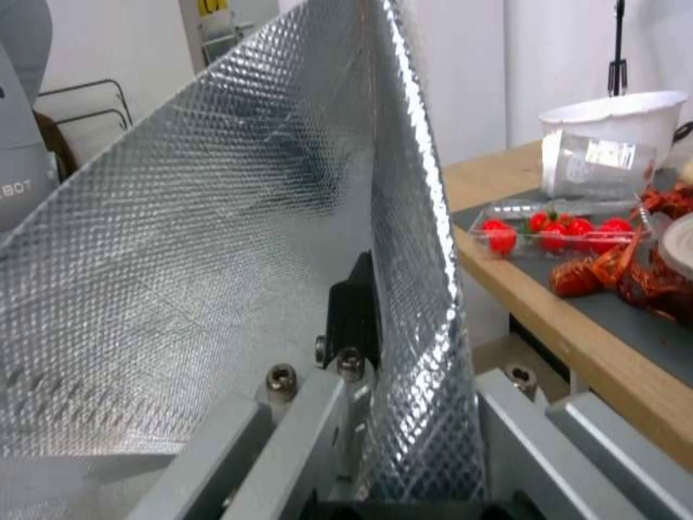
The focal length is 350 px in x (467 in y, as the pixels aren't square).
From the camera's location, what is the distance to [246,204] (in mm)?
151

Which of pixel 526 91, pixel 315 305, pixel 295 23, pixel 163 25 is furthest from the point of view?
pixel 163 25

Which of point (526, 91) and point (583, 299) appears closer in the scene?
point (583, 299)

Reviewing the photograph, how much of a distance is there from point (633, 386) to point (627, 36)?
92.0 centimetres

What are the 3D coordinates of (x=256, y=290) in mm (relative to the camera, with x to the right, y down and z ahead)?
(-43, 10, 163)

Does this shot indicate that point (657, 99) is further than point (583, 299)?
Yes

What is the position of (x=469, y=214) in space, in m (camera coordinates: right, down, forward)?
(0.211, -0.061, 0.613)

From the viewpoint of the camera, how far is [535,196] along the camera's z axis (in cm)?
62.2

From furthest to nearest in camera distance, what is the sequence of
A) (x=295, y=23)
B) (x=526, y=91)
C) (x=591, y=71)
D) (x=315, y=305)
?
(x=526, y=91), (x=591, y=71), (x=315, y=305), (x=295, y=23)

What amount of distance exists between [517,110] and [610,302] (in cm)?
115.3

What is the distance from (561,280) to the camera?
1.141ft

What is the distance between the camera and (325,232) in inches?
6.46

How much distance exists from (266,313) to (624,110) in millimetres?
822

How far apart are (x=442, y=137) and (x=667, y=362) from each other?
3.699ft

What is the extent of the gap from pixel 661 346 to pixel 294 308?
11.78 inches

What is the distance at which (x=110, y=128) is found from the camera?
2.444 metres

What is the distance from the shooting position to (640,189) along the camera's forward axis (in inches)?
19.70

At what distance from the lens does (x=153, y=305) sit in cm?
14.5

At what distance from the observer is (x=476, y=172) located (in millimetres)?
827

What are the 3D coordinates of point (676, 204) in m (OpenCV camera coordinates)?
(0.387, -0.051, 0.410)

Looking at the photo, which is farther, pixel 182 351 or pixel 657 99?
pixel 657 99

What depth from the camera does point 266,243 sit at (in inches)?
6.31

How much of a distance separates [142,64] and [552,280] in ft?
9.349
